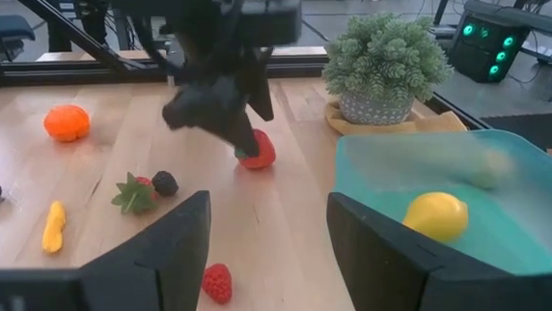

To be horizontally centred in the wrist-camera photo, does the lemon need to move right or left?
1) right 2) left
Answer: 2
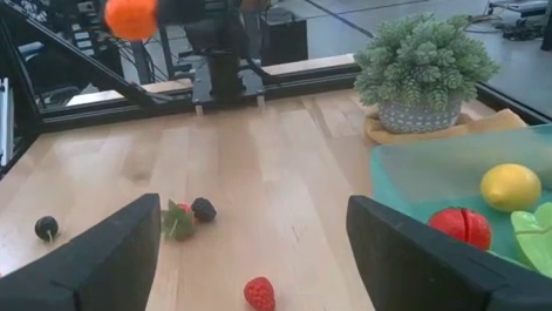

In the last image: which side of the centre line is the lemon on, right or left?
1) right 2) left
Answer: 1
